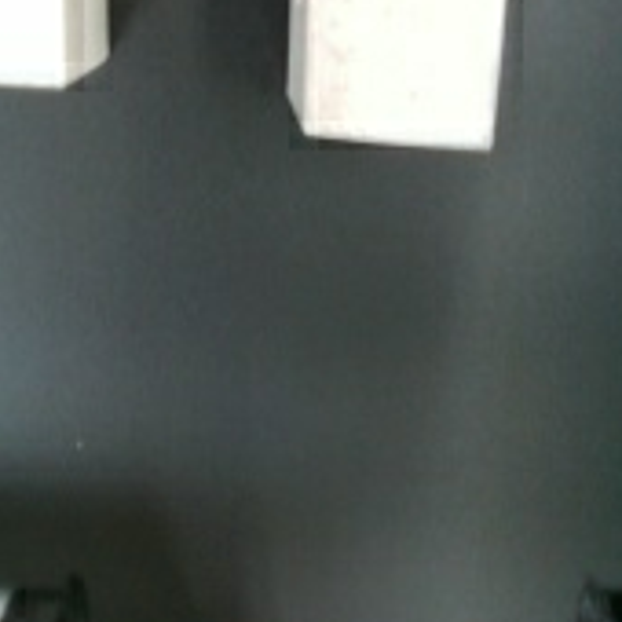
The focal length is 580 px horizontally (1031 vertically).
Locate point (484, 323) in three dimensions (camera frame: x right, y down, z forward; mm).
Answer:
(39, 2, 132)

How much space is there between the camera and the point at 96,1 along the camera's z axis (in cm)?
10.4

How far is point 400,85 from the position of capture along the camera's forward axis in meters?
0.088

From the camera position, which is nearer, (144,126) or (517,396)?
(144,126)

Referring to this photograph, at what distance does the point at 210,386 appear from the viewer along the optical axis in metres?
0.126

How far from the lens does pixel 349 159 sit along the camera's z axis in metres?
0.122

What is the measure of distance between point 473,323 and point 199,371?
6.2 cm

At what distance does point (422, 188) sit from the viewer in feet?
0.409

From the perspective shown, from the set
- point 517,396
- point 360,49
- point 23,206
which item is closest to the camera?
point 360,49

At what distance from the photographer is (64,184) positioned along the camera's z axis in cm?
11.5

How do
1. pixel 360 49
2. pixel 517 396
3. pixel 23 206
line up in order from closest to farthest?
pixel 360 49 → pixel 23 206 → pixel 517 396

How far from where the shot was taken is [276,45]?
0.116 meters

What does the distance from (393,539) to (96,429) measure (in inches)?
2.73

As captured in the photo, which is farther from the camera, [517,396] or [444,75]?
[517,396]

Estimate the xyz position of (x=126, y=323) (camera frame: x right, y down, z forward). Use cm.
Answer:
(-3.9, 0.2, 12.1)

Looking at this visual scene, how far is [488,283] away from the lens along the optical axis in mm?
130

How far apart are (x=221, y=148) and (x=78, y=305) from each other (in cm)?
3.5

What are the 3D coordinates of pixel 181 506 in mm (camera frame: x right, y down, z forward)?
(-29, 25, 130)

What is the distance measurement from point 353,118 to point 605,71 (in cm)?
6.8

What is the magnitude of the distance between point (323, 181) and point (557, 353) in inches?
2.34

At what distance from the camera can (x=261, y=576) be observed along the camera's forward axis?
135 millimetres

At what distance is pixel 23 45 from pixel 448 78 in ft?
0.205

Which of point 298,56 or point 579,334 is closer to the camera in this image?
point 298,56
